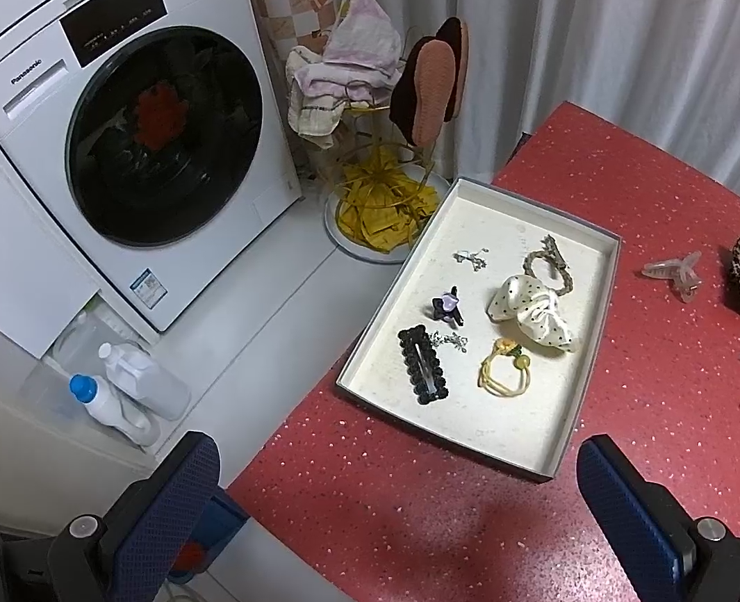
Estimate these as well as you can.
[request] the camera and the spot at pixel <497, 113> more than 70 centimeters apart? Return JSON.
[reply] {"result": true}
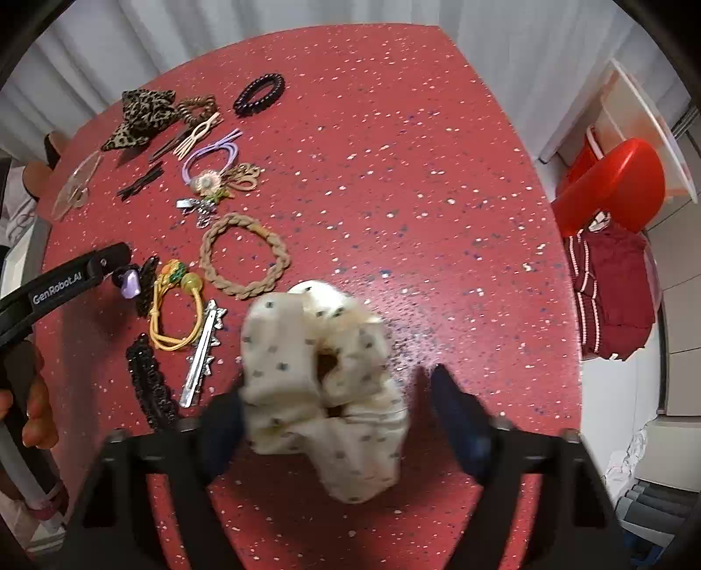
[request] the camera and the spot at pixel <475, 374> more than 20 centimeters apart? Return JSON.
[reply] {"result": false}
